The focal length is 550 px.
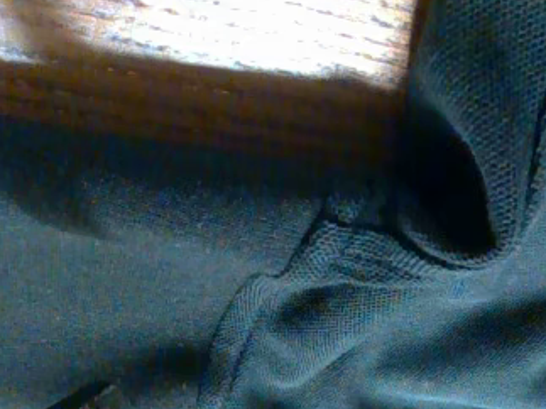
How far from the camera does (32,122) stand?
0.10 m

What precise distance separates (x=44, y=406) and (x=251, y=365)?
55mm

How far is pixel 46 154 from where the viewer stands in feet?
0.31

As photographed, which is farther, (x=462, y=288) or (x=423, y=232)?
(x=462, y=288)

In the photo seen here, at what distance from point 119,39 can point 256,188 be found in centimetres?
3.2

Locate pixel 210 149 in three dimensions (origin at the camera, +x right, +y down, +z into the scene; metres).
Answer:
(-0.011, -0.010, 0.104)

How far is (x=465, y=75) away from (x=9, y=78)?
0.238 ft

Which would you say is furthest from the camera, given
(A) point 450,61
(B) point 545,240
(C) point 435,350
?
(C) point 435,350

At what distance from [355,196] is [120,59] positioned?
44 mm

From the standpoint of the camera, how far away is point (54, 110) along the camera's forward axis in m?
0.10

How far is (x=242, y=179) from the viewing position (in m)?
0.10

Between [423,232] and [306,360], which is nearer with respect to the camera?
[423,232]

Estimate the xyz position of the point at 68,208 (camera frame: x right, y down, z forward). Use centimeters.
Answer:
(-3.3, 0.1, 9.6)

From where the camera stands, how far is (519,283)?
0.424 feet

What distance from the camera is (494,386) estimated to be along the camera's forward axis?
147mm

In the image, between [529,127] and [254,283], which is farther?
[254,283]

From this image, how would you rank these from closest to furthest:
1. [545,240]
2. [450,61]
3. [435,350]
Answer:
1. [450,61]
2. [545,240]
3. [435,350]

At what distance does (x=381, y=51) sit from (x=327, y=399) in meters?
0.10

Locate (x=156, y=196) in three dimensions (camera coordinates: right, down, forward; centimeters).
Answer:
(-1.9, -0.1, 9.3)

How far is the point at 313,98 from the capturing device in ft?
0.32

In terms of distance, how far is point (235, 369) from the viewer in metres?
0.14

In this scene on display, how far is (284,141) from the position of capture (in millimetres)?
105

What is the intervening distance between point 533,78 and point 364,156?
3.6 centimetres
